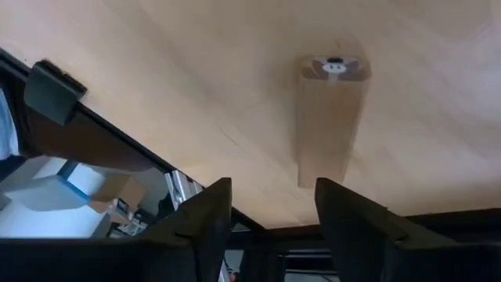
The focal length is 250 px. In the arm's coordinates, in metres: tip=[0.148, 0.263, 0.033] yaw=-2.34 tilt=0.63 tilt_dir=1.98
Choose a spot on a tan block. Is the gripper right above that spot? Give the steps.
Tan block: pixel (329, 117)
Spot straight below the gripper: (291, 125)
Gap right in the image: about 0.014 m
Gap up in the image: about 0.018 m
Image right, in the arm's axes = (cos(yaw), sin(yaw)) = (cos(-2.34), sin(-2.34)) = (-0.696, -0.718)
Image up, in the arm's axes = (-sin(yaw), cos(yaw)) = (0.718, -0.696)
Move = gap right * image right + gap up * image up = 0.014 * (-0.696, -0.718) + 0.018 * (0.718, -0.696) = (0.003, -0.023) m
Goal = tip + move = (0.148, 0.263) + (0.003, -0.023) = (0.151, 0.240) m
Length of the move = sqrt(0.003^2 + (-0.023)^2) = 0.023 m
Lined up (within 0.02 m)? 0.023 >= 0.02, so no
